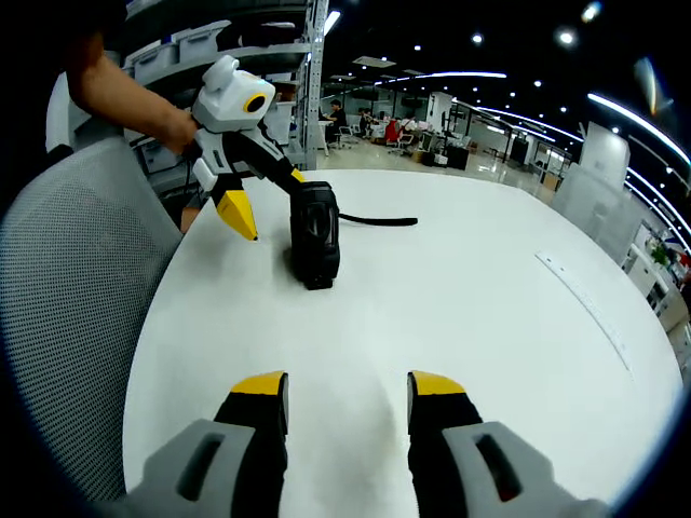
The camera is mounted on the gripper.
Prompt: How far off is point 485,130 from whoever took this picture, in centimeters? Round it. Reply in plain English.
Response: In camera coordinates, point 485,130 has a depth of 457 cm.

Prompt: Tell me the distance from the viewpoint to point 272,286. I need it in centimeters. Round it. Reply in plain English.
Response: Point 272,286 sits 22 cm from the camera.

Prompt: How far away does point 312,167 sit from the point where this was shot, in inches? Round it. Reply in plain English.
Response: The distance between the lens and point 312,167 is 39 in.

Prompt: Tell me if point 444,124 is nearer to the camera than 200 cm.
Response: no

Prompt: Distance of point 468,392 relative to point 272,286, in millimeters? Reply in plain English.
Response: Between point 272,286 and point 468,392, the distance is 203 mm.

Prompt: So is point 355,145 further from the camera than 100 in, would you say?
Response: yes

